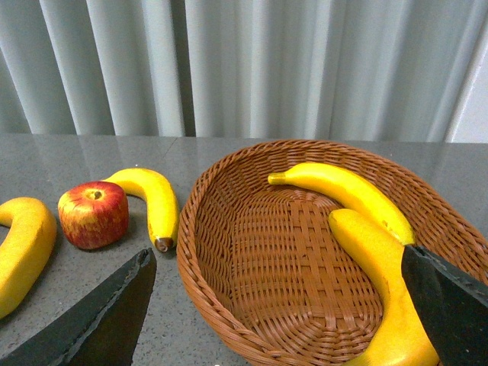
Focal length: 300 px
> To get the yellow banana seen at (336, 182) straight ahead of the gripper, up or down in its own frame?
Down.
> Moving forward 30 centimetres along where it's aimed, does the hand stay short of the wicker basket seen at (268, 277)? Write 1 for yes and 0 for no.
0
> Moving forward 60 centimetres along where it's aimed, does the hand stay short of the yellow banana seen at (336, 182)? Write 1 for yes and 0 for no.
0
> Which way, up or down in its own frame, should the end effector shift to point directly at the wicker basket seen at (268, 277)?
Down.
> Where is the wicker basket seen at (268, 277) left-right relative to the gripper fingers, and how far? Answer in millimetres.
Right 14 millimetres.
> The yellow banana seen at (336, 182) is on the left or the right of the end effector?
Right.
